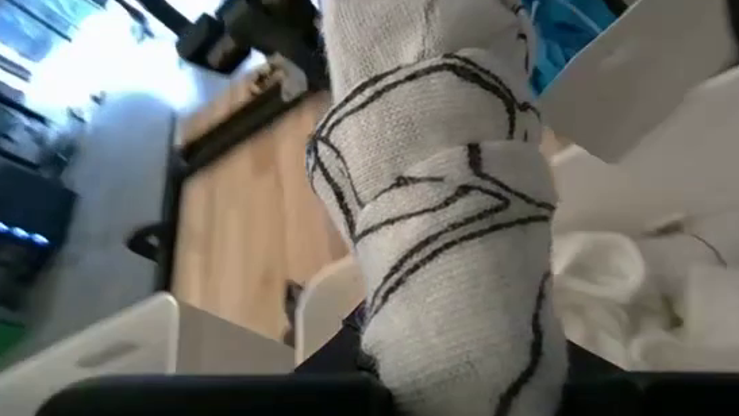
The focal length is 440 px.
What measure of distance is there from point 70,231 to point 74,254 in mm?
282

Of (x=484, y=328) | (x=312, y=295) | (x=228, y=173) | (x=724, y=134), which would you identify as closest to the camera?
(x=484, y=328)

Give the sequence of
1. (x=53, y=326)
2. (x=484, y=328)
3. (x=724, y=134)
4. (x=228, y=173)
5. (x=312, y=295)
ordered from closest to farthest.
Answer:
(x=484, y=328), (x=724, y=134), (x=312, y=295), (x=228, y=173), (x=53, y=326)

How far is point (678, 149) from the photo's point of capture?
0.623ft

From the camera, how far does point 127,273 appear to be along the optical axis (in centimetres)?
235.5

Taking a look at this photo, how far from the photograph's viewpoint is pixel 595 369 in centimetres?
6.0

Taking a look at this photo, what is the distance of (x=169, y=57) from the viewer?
334.4 cm

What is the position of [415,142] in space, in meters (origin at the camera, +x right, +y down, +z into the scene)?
(0.007, -0.010, 0.065)

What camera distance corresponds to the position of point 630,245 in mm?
211

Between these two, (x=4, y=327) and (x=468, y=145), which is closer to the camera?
(x=468, y=145)

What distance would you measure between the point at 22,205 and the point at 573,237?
3.657 metres

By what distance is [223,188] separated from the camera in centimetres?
75.2

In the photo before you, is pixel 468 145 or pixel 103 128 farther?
pixel 103 128

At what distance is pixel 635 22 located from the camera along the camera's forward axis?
0.525ft

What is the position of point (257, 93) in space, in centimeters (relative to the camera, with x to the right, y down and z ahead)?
(-20.2, -20.6, 80.4)

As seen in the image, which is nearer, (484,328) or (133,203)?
(484,328)

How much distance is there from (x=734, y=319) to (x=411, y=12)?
21.7 centimetres

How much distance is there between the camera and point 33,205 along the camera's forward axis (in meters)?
3.025

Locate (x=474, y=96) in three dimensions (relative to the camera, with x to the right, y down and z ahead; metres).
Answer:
(0.016, -0.017, 0.066)

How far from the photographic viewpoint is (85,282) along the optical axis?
256.3 cm

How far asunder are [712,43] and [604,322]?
5.11 inches

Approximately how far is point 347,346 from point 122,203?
308.2cm

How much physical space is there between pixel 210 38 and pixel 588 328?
305 millimetres
